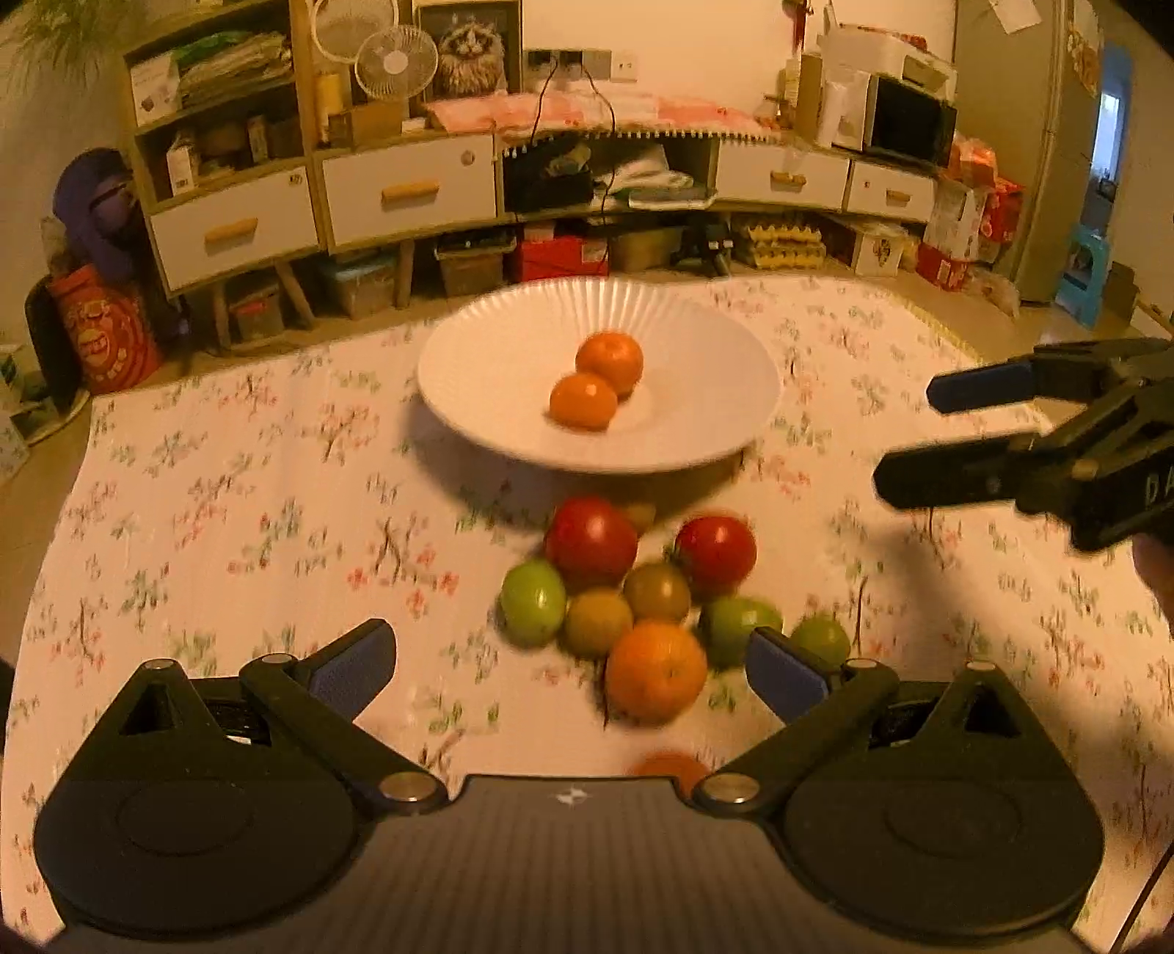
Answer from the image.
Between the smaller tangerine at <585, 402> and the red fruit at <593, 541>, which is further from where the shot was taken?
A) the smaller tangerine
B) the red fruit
A)
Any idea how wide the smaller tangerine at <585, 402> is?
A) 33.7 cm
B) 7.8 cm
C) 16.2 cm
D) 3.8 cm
D)
